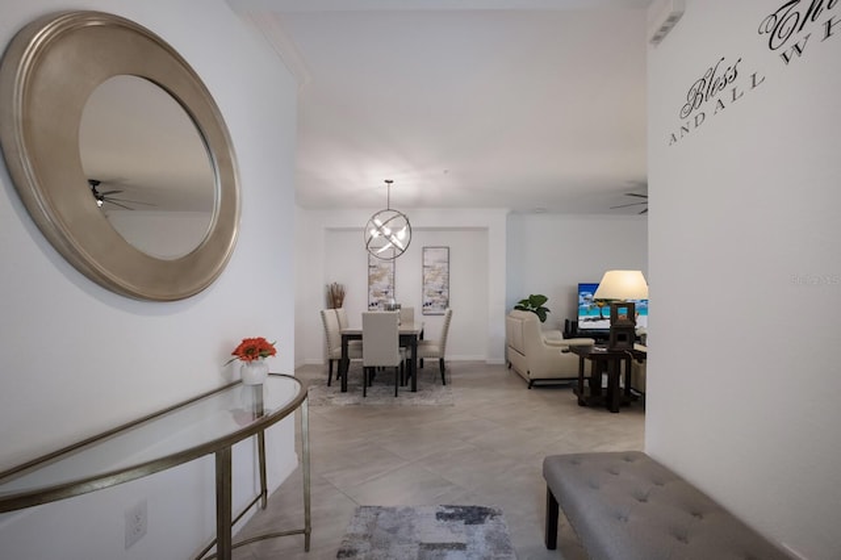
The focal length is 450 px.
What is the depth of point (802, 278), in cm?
147.2
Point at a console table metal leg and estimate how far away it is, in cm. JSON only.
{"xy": [306, 471], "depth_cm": 220.5}
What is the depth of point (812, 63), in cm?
144.6
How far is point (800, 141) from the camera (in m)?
1.473
